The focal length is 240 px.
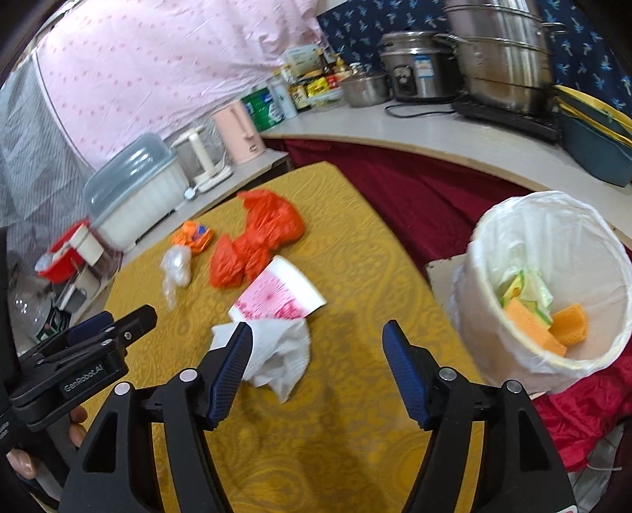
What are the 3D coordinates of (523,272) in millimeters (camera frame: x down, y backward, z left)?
(11, -277, -317)

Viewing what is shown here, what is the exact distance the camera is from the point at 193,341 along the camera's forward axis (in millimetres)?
286

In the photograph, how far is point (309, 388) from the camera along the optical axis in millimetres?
204

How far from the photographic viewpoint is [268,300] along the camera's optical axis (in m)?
0.241

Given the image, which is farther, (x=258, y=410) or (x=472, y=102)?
(x=472, y=102)

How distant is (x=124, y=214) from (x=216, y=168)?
367mm

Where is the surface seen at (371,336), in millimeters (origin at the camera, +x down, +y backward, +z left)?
(67, -219, -50)

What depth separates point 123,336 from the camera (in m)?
0.110

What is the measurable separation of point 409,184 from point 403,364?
2.064 feet

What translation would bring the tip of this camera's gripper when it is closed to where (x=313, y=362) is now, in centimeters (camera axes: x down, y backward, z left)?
(5.7, -9.1, 0.6)

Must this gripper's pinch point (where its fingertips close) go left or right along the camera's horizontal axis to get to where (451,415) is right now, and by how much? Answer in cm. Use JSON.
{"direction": "right", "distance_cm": 3.8}

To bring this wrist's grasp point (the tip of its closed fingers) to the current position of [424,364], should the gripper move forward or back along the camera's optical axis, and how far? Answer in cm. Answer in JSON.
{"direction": "back", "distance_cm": 4.9}

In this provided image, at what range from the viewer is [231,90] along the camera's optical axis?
2.722 feet

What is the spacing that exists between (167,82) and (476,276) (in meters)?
1.133

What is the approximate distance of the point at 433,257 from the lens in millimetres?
737

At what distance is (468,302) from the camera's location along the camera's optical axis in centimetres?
22.5

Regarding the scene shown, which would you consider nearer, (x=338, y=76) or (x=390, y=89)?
(x=390, y=89)

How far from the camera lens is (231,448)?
0.578 ft

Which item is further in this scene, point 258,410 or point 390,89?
point 390,89

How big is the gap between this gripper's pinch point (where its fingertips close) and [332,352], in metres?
0.104

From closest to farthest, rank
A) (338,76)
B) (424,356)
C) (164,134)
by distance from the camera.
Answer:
(424,356)
(164,134)
(338,76)

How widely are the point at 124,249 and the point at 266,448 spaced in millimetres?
857

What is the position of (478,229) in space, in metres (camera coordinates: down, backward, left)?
(-0.041, -0.240, -0.188)

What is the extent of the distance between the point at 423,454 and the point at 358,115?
821 mm

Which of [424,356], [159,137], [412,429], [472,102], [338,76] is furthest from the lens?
[338,76]

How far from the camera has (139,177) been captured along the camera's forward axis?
0.627 meters

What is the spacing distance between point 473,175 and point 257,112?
85.3 cm
